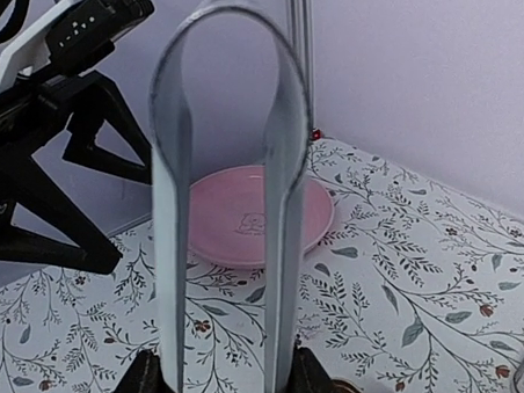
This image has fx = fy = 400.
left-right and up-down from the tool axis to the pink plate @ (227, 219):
Right by 10 millimetres / down by 191 millimetres
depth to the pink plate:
502 millimetres
